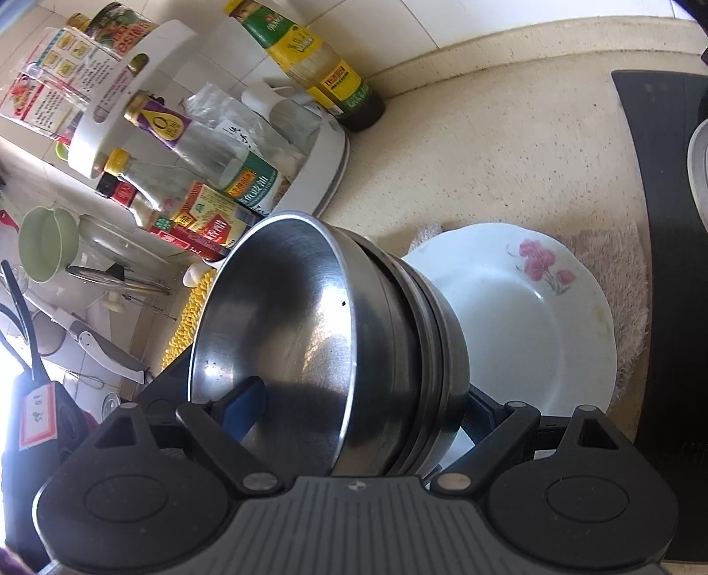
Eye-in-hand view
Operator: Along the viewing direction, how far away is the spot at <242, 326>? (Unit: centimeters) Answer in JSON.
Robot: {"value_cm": 15.9}
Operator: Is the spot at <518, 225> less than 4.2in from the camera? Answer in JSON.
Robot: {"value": false}
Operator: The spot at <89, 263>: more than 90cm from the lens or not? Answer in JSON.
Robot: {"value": false}
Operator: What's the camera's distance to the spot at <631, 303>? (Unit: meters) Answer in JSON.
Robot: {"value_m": 0.146}
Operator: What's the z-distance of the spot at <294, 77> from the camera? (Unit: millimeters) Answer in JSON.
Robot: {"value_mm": 340}
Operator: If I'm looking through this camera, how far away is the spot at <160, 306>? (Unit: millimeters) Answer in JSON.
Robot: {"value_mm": 683}
